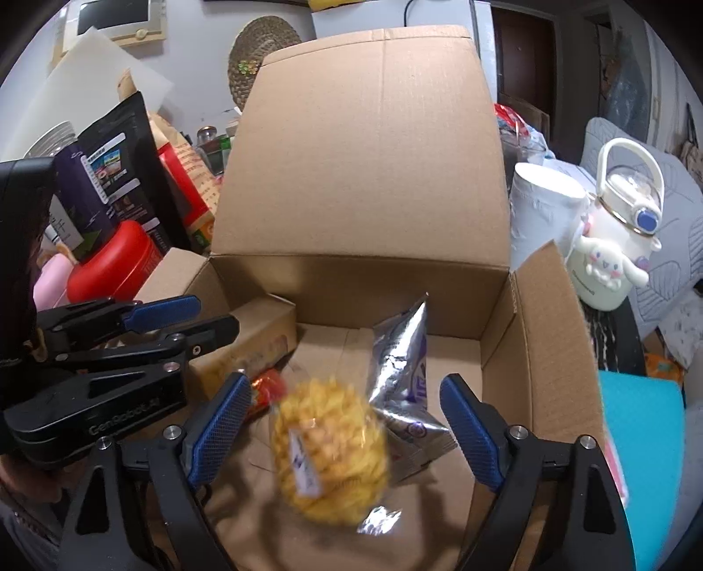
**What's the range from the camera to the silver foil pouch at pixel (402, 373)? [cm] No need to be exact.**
about 16 cm

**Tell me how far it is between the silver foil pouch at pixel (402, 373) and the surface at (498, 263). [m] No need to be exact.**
about 0.09 m

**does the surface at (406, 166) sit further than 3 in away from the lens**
yep

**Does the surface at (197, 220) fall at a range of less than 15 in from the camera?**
yep

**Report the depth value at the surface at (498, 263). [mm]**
about 148 mm

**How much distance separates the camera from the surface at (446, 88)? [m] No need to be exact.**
about 0.15 m

